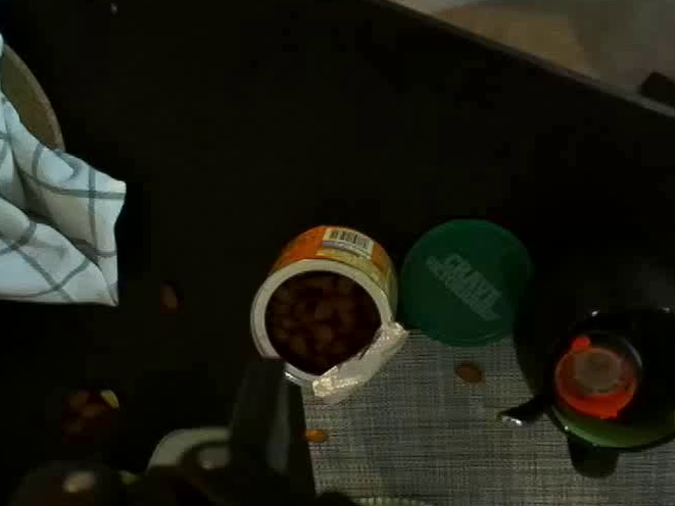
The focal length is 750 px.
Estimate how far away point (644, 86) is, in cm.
115.2
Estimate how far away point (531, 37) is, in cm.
114.5
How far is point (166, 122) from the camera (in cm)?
47.4
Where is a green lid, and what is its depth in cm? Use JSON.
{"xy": [467, 281], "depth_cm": 49.3}
